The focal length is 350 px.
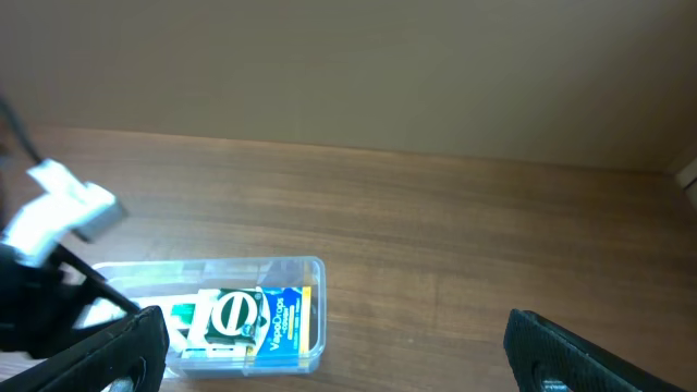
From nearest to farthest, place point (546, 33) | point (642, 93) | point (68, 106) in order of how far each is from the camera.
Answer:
point (546, 33), point (642, 93), point (68, 106)

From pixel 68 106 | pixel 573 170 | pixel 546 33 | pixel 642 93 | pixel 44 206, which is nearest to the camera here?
pixel 44 206

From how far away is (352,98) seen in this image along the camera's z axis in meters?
0.672

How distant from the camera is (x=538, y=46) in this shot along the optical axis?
55.1 centimetres

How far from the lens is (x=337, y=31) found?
22.75 inches

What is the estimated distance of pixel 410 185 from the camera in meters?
0.694

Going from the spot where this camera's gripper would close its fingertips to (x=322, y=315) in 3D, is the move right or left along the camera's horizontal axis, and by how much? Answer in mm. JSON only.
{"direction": "left", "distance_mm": 29}

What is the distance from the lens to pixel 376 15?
0.549m

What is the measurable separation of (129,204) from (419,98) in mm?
585

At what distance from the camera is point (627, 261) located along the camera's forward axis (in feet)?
1.879

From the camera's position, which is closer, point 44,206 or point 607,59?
point 44,206

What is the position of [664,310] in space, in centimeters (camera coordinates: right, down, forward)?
(47.2, 17.2, 51.7)

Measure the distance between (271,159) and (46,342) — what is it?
1.718 feet

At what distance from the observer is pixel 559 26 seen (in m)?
0.525

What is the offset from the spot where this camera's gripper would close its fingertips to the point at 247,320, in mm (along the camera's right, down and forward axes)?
(-124, 125, 353)

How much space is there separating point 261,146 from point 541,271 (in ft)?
1.935

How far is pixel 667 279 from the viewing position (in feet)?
1.808

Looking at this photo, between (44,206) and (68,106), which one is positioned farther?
(68,106)

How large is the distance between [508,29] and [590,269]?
0.402m

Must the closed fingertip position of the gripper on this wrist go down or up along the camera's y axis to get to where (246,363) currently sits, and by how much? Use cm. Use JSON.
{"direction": "down", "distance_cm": 17.3}

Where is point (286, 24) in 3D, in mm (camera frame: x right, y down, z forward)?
(-96, -281, 580)

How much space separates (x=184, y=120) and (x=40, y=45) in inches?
11.11

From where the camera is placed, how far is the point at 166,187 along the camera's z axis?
698 mm

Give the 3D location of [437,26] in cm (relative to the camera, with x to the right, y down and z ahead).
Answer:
(14.4, -26.3, 55.0)

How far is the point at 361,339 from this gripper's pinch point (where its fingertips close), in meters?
0.434

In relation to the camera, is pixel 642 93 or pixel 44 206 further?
pixel 642 93

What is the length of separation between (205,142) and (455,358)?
65.5 centimetres
